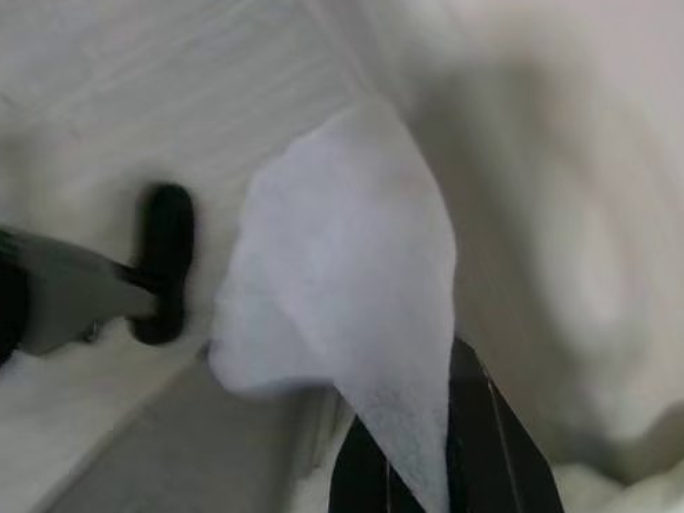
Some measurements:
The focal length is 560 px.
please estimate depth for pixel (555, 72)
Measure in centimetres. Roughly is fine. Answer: Roughly 16 cm.
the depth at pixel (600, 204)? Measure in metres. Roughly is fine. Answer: Looks like 0.16 m.
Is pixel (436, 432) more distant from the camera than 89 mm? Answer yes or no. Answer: No.
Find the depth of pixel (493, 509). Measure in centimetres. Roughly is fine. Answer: I'd estimate 6 cm.
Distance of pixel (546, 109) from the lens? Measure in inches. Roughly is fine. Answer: 6 in, roughly.
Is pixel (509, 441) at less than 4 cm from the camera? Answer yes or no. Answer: No.
